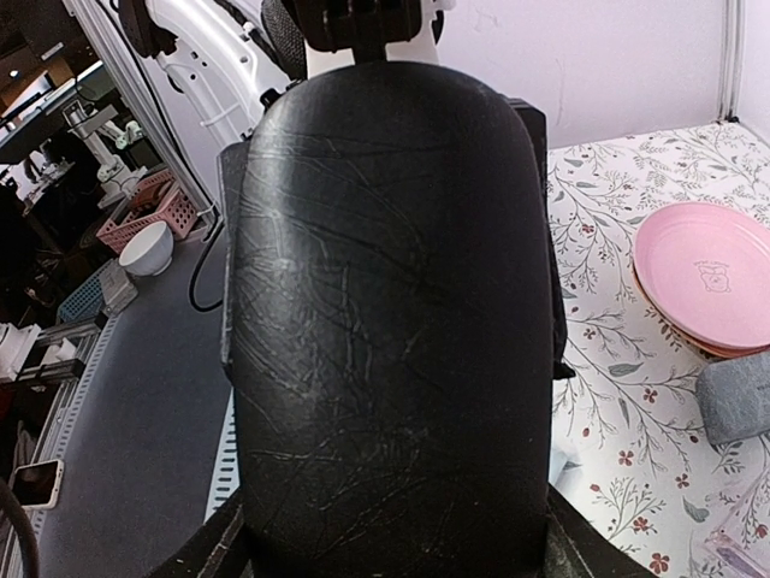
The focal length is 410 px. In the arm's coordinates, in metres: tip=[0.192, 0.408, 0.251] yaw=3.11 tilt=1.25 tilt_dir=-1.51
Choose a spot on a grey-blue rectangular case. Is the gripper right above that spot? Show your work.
Grey-blue rectangular case: at (736, 396)
Going straight down, the gripper lands at: (392, 496)
Error right in the image ≈ 0.227 m
Error up in the image ≈ 0.072 m
Image right, in the arm's axes = (cos(yaw), sin(yaw)) = (cos(3.11), sin(3.11)) = (-1.000, 0.032)
Image up, in the arm's axes = (-sin(yaw), cos(yaw)) = (-0.032, -1.000)
Move = error right × image right + error up × image up = 0.227 × (-1.000, 0.032) + 0.072 × (-0.032, -1.000) = (-0.229, -0.065) m
Goal = tip + move = (0.192, 0.408) + (-0.229, -0.065) = (-0.037, 0.343) m
Distance to move = √((-0.229)² + (-0.065)²) = 0.238 m
Lined up (within 0.02 m)? 0.238 ≥ 0.02, so no
